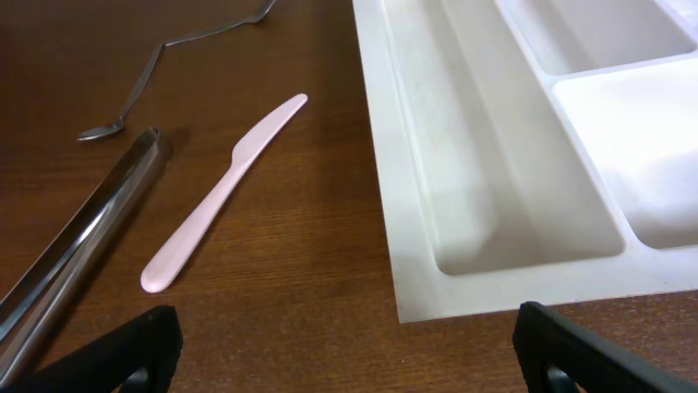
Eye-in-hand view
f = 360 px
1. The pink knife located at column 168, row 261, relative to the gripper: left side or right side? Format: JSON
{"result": "left"}
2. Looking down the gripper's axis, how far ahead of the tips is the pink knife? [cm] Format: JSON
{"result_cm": 10.8}
